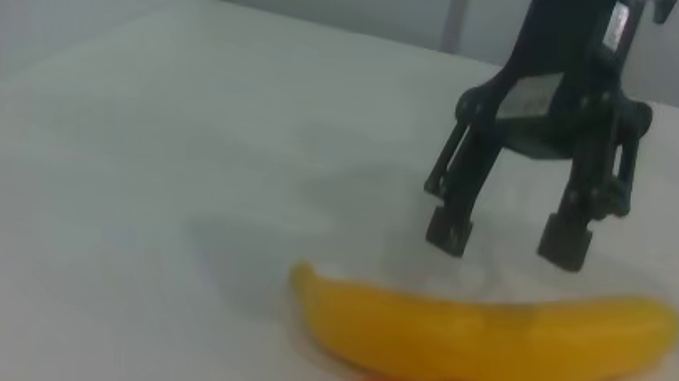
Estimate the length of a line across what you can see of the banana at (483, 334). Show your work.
True size ≈ 16.9 cm
Edges: (303, 317), (665, 353)
Size in pixels = √((665 - 303)² + (353 - 317)²) = 364 px
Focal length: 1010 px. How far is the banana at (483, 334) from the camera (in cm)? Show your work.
Distance = focal length · true size / size in pixels = 1010 · 16.9 / 364 = 46.9 cm
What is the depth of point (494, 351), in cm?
44.1
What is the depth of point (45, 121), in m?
0.672
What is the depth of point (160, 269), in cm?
51.5
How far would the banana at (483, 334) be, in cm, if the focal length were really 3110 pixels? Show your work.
Distance = focal length · true size / size in pixels = 3110 · 16.9 / 364 = 144.4 cm
